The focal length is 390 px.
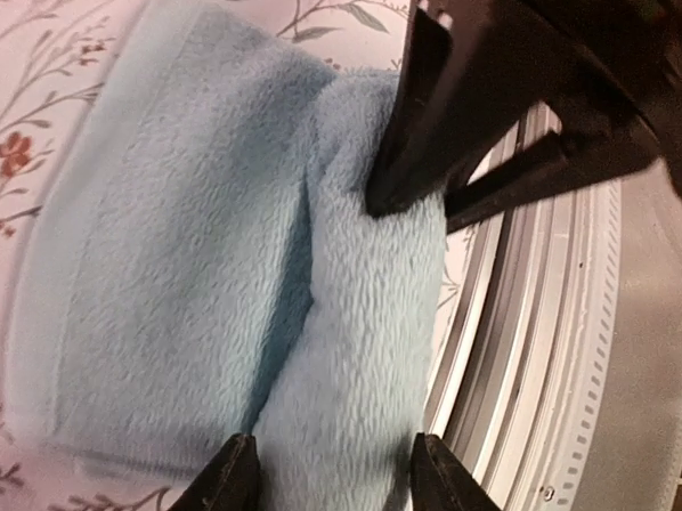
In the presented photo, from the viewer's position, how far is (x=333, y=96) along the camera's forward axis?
12.5cm

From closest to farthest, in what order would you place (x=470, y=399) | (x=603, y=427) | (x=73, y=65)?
(x=73, y=65) → (x=470, y=399) → (x=603, y=427)

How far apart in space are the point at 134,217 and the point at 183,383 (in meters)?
0.05

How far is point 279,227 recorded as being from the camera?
12.6 cm

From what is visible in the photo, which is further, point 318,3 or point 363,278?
point 318,3

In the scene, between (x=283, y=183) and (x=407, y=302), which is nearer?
(x=407, y=302)

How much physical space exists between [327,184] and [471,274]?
0.11 meters

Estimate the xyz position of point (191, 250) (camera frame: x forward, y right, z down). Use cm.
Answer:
(11.4, -4.6, -0.2)

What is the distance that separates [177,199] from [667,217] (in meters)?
0.57

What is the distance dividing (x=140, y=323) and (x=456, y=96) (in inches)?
4.08

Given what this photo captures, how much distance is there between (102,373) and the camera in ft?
0.32

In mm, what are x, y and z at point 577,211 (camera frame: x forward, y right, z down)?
(245, 171, -32)

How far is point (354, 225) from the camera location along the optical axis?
0.10m

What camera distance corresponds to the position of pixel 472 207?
4.07 inches

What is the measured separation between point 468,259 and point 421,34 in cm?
11.2

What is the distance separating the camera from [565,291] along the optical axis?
0.22 metres

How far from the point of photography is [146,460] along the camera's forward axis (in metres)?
0.10

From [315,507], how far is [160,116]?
127 mm

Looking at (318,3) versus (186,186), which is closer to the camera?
(186,186)

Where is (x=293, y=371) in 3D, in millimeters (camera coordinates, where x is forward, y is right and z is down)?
(102, -13, 31)

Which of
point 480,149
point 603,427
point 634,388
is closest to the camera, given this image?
point 480,149

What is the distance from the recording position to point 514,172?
0.09m

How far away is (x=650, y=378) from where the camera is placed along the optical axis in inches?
11.65
